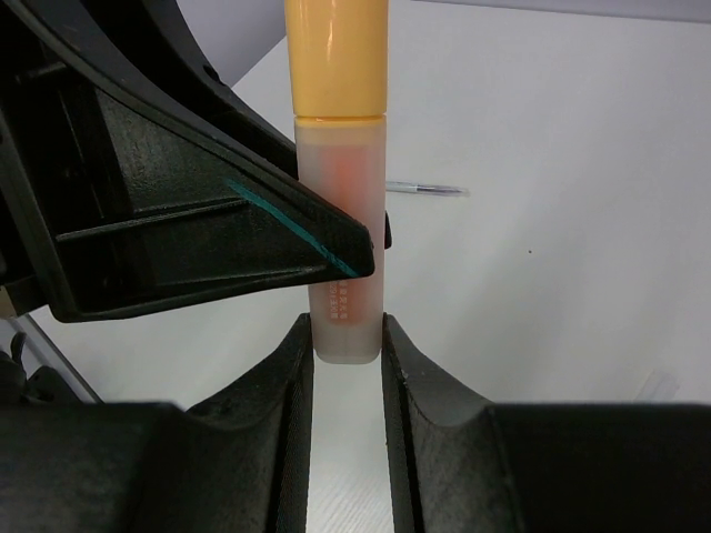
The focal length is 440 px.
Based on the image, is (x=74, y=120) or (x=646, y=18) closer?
(x=74, y=120)

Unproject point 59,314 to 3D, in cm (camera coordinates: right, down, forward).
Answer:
(-7.8, 1.3, 11.4)

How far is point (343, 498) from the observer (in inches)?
12.87

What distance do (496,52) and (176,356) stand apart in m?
0.533

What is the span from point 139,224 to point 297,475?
74mm

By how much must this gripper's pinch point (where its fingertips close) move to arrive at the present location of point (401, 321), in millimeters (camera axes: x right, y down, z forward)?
(45, 28, 242)

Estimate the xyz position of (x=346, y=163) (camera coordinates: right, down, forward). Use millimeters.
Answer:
(-2, -26, 110)

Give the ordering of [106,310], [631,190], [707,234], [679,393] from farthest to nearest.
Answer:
[631,190] → [707,234] → [679,393] → [106,310]

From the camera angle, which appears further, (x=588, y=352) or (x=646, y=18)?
(x=646, y=18)

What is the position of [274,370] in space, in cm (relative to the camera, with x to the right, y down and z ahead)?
(-1.8, 2.3, 9.8)

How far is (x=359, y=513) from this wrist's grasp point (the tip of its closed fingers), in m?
0.234

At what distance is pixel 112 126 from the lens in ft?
0.357

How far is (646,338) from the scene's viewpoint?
326 mm

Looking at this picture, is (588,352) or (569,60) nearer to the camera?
(588,352)

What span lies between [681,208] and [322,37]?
15.79 inches

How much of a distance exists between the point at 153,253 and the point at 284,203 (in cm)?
4.1

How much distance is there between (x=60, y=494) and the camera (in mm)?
31

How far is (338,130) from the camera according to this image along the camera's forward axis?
10.7 centimetres

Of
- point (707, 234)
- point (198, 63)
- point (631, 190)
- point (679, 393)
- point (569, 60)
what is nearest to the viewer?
point (198, 63)

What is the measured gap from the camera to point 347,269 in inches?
4.48

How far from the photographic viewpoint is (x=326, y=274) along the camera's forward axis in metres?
0.114

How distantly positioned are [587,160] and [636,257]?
11.8cm

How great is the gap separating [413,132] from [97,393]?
1.485 feet

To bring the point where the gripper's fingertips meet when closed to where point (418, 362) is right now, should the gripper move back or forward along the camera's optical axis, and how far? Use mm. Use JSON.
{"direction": "back", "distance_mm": 46}

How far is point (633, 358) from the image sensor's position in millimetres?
321

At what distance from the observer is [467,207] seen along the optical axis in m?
0.437

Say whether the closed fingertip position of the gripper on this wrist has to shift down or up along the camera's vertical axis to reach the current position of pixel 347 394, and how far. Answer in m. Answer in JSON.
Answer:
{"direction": "down", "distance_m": 0.088}
